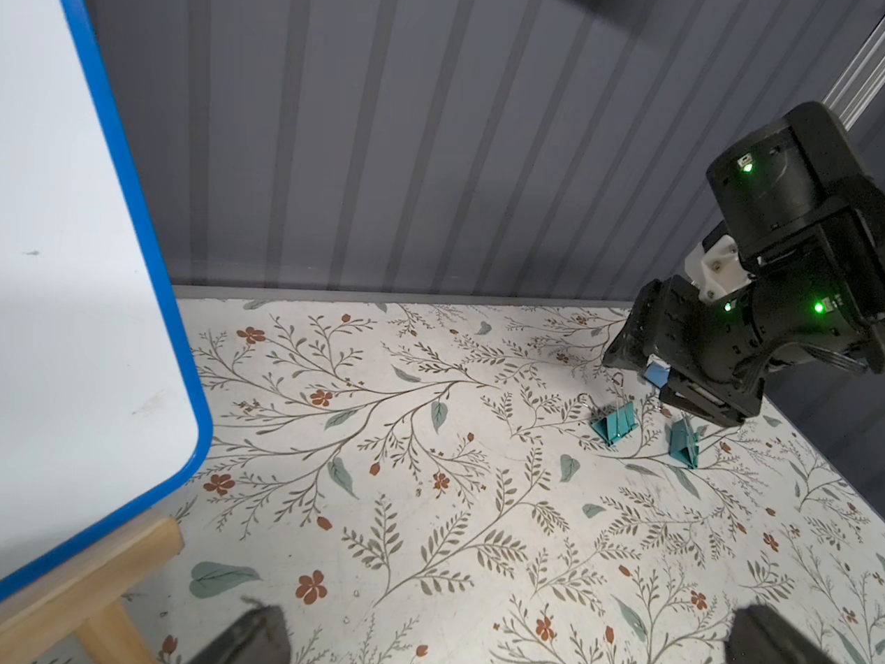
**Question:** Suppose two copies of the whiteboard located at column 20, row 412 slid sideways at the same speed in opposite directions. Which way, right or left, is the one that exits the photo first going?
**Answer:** left

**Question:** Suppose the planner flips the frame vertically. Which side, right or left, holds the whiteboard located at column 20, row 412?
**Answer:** left

